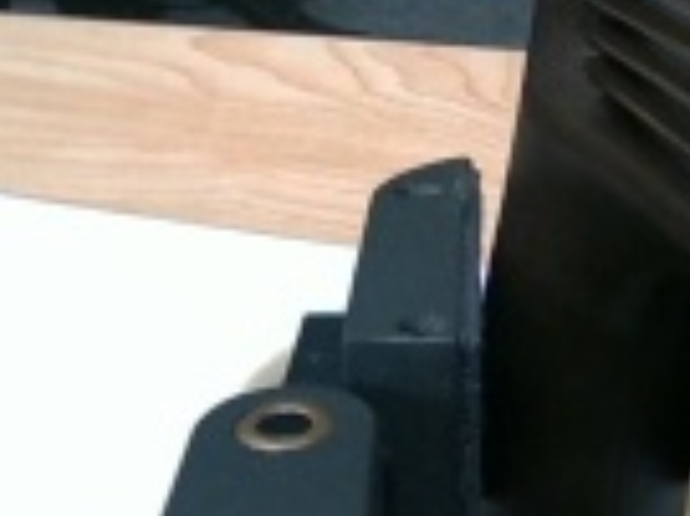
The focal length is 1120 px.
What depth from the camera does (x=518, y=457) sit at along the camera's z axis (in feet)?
0.312

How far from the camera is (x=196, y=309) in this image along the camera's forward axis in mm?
306

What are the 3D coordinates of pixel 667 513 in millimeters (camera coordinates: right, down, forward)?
(29, 23, 96)

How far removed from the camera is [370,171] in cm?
34.6

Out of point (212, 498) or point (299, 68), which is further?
point (299, 68)

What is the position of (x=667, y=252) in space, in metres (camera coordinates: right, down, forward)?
(0.025, 0.000, 0.085)

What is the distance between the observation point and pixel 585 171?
3.44 inches

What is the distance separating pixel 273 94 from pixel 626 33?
29.9cm

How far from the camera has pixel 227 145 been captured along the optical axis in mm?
373

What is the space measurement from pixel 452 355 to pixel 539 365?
13mm

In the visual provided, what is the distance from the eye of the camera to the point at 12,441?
29.5 centimetres

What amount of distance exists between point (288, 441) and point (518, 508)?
1.12 inches

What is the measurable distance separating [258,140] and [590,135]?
28.6 centimetres

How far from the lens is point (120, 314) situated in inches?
12.34

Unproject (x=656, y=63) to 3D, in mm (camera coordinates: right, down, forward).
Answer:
(24, -15, 84)

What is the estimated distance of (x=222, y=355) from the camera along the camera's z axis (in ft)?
0.962

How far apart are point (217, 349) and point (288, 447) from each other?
0.723 ft

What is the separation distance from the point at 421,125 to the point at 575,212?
0.265m

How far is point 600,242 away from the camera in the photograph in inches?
3.44
